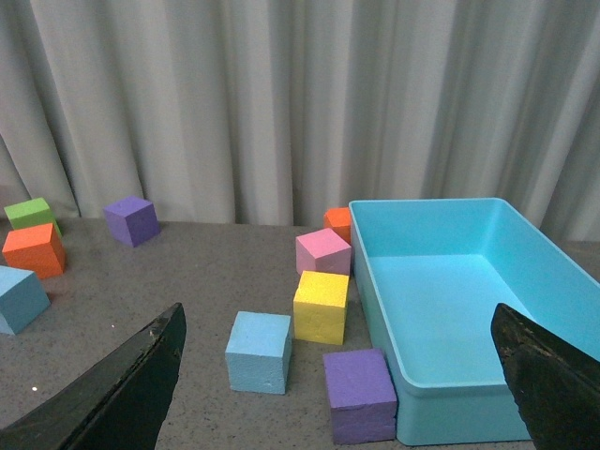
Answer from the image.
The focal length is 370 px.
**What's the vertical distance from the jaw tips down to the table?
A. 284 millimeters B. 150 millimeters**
A

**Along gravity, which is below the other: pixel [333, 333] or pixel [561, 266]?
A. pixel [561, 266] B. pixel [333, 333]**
B

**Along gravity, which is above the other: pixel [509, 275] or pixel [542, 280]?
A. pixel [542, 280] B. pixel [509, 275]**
A

